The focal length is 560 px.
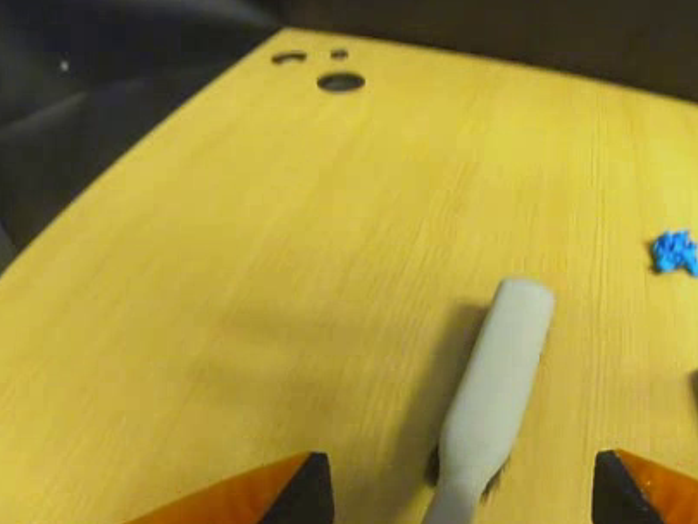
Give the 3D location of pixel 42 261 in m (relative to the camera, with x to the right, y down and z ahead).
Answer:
(-0.243, 0.005, 0.388)

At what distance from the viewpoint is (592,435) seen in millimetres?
283

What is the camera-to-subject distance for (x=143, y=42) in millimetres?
681

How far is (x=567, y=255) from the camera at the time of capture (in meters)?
0.39

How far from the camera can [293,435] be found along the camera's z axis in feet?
0.95

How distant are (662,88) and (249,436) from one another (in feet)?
2.04

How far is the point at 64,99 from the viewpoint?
661 mm

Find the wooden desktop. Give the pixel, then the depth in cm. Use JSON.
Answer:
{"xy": [250, 271], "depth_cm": 37.8}

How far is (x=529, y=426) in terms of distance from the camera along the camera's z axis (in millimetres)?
291

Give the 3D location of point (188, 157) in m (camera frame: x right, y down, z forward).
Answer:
(-0.148, -0.103, 0.479)

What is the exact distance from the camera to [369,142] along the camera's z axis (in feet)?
1.61

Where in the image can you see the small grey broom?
(474, 447)

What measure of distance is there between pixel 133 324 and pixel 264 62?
1.401 ft

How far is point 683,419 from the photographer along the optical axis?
281mm

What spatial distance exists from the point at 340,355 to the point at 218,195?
0.19 meters

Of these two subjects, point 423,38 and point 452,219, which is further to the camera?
point 423,38

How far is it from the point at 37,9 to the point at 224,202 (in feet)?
1.52

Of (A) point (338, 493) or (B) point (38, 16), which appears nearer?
(A) point (338, 493)

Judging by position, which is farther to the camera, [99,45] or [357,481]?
[99,45]
